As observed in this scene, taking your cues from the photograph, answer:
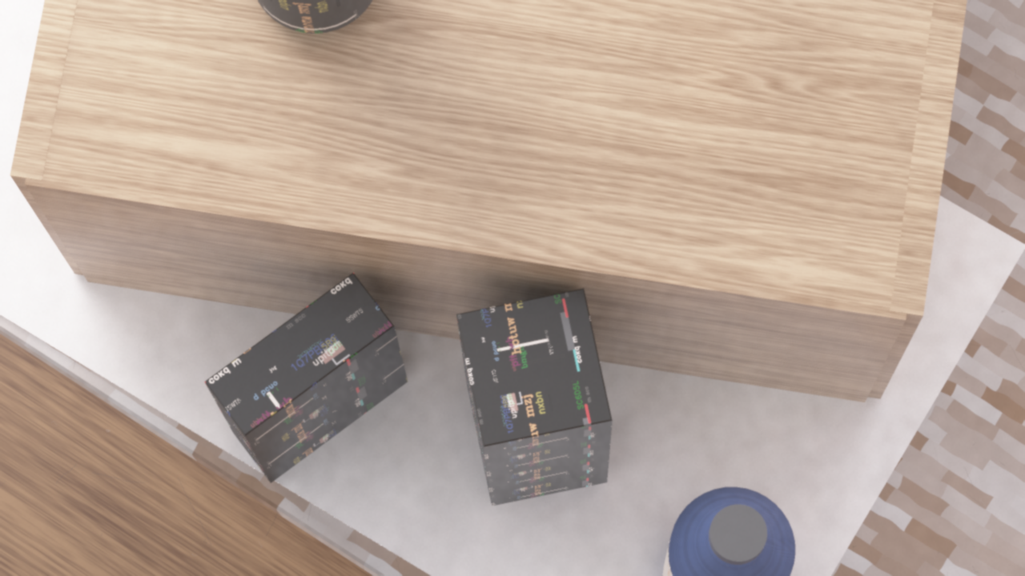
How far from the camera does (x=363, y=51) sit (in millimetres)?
1779

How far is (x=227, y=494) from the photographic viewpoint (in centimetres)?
271.5

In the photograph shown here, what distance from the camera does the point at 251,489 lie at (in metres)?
1.976

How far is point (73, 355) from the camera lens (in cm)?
199.2

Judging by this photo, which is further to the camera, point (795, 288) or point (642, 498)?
point (642, 498)

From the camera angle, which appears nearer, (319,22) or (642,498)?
(319,22)

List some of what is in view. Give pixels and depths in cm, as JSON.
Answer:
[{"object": "box", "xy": [536, 396], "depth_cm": 176.9}]

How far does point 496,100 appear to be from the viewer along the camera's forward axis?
1.773 meters

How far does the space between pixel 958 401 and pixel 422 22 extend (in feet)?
1.381

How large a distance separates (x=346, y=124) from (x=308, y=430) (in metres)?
0.222

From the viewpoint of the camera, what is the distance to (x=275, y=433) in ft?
6.098

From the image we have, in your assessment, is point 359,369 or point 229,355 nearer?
point 359,369

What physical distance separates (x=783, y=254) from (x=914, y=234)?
2.70 inches

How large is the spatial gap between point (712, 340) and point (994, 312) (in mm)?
209

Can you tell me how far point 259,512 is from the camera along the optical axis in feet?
8.894

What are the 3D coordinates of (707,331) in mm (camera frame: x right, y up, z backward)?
(107, -24, -1854)

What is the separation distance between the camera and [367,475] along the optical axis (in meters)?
1.974

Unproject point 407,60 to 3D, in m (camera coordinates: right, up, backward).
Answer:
(-0.055, 0.120, -1.778)
